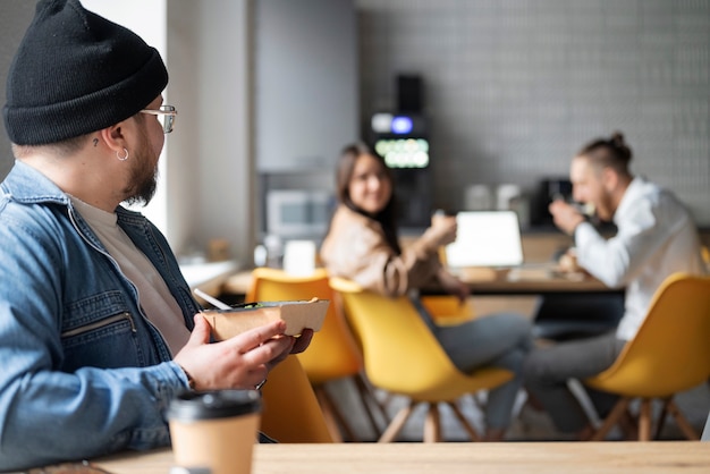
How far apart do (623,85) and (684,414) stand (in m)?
4.11

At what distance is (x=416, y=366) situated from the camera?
322 centimetres

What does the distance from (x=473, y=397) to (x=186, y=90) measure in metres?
2.30

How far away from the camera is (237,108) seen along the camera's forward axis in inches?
188

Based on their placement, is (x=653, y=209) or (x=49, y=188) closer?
(x=49, y=188)

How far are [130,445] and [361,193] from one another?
2638 millimetres

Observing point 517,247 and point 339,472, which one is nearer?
point 339,472

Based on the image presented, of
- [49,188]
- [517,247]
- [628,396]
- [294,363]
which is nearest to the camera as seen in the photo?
[49,188]

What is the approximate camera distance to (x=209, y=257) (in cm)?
463

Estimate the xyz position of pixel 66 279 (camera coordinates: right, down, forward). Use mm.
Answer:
(-407, 60, 1199)

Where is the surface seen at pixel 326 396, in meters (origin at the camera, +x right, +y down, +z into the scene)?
(-0.13, 0.70, 3.73)

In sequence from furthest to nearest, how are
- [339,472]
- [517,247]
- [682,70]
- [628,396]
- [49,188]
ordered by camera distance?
[682,70] → [517,247] → [628,396] → [49,188] → [339,472]

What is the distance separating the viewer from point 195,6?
4656mm

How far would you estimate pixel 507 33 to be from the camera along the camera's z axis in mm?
7871

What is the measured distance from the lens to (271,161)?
731cm

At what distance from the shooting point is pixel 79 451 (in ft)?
3.43

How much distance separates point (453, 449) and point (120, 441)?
425 mm

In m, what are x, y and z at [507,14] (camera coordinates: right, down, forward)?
(1.41, -2.06, 7.85)

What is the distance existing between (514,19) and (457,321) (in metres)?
4.11

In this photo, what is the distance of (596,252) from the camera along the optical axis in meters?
3.46

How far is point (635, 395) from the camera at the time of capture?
10.8 ft

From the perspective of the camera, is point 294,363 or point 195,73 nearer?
point 294,363

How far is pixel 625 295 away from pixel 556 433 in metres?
0.75
